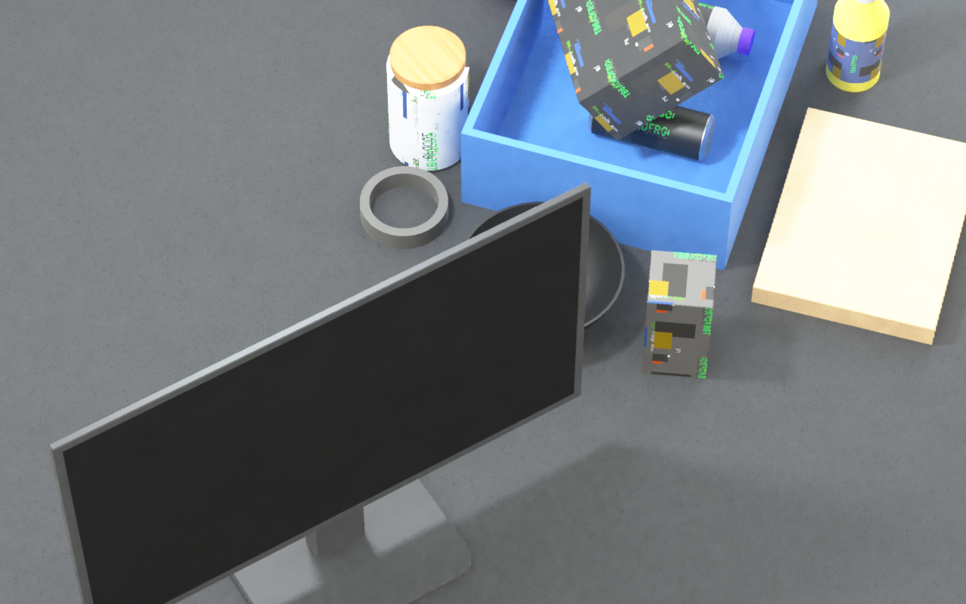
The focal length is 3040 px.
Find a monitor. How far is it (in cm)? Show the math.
Position in the image: (333, 432)
Edge pixels: (80, 597), (583, 351)
Size in the image = sqrt((583 - 80)**2 + (597 - 351)**2) = 560 px
True size ~ 55.9 cm
Distance from the camera = focal length * true size / size in the image = 3040 * 55.9 / 560 = 303.5 cm
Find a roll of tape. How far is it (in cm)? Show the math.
Position in the image: (404, 180)
Edge pixels: (360, 207), (447, 207)
Size in the image = 447 - 360 = 87 px
True size ~ 9.5 cm
Distance from the camera = focal length * true size / size in the image = 3040 * 9.5 / 87 = 332.0 cm
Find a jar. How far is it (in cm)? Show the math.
Position in the image: (427, 97)
Edge pixels: (428, 26), (428, 170)
Size in the image = 170 - 26 = 144 px
True size ~ 16.7 cm
Distance from the camera = focal length * true size / size in the image = 3040 * 16.7 / 144 = 352.6 cm
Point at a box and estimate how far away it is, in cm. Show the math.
Position in the image: (679, 313)
Edge pixels: (647, 311), (711, 316)
Size in the image = sqrt((711 - 647)**2 + (316 - 311)**2) = 64 px
True size ~ 6.7 cm
Distance from the camera = focal length * true size / size in the image = 3040 * 6.7 / 64 = 318.2 cm
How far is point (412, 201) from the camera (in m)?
3.343
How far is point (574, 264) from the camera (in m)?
2.900
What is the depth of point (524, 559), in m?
3.076
